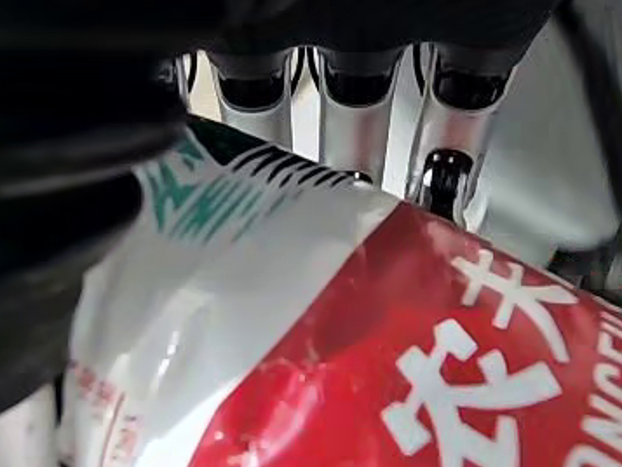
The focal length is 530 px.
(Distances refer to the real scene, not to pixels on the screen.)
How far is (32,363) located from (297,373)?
33 millimetres

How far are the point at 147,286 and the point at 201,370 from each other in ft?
0.06

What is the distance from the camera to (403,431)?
2.61 inches

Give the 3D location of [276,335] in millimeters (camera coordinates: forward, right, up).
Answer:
(75, -5, -15)

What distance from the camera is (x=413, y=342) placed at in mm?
73

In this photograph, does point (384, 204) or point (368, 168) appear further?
point (368, 168)

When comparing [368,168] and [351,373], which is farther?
[368,168]

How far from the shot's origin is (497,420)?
67 mm

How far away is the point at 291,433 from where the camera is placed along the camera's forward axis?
0.224ft

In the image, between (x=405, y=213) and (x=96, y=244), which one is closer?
(x=96, y=244)

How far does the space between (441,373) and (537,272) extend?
0.091 feet

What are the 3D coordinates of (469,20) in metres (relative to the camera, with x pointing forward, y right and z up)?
(0.076, 0.023, 0.031)

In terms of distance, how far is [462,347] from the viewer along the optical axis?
7.3 centimetres

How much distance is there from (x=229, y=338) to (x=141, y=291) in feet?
0.06

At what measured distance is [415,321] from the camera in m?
0.07

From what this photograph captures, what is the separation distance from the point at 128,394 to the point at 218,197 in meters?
0.03

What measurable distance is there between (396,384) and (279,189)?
1.56 inches

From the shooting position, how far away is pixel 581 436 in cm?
6.6

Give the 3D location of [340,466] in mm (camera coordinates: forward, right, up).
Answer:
(65, 4, -29)

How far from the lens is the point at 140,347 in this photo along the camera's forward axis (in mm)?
79

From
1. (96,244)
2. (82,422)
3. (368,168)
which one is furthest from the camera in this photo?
(368,168)

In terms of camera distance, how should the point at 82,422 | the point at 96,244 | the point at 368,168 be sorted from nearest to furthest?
the point at 96,244 → the point at 82,422 → the point at 368,168

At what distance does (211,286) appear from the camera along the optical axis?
81 mm
